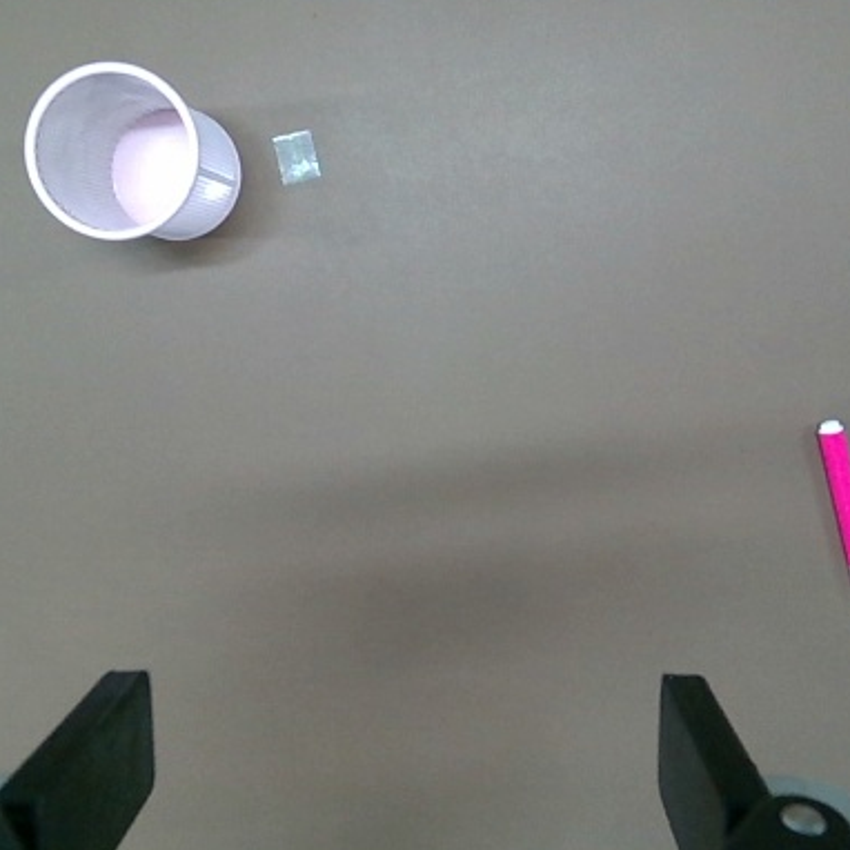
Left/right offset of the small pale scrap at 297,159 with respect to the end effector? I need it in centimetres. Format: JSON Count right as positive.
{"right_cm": -9.3}
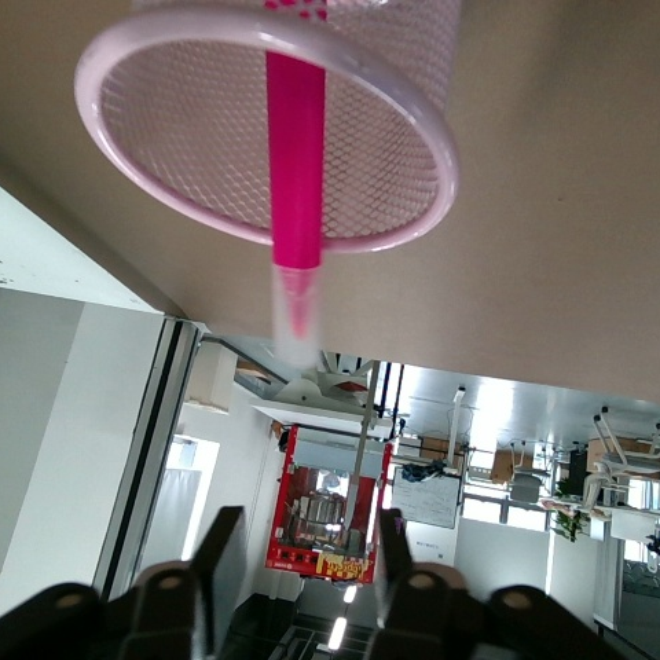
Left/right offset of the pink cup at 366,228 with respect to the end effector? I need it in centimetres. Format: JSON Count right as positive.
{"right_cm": 1.8}
